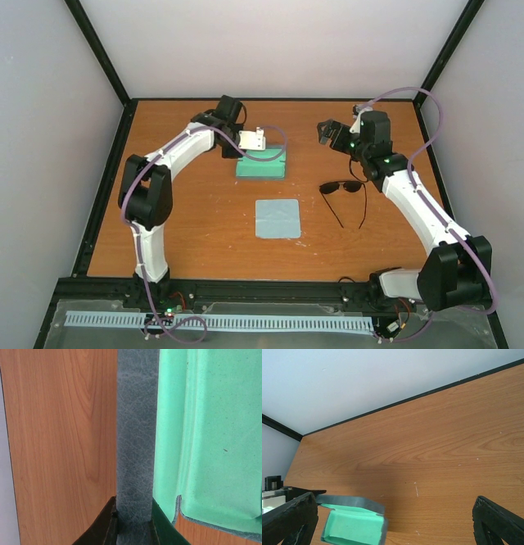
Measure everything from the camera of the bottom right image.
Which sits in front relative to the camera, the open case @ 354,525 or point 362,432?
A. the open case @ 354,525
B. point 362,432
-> A. the open case @ 354,525
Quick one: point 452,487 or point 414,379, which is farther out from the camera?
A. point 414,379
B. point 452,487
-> A. point 414,379
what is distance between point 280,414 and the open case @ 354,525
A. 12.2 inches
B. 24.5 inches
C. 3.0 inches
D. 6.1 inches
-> B. 24.5 inches
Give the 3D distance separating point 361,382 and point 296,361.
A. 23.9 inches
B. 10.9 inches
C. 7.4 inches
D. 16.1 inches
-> C. 7.4 inches
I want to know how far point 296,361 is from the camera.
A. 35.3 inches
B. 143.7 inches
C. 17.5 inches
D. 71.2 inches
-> C. 17.5 inches
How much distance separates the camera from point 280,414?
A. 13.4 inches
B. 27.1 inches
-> B. 27.1 inches
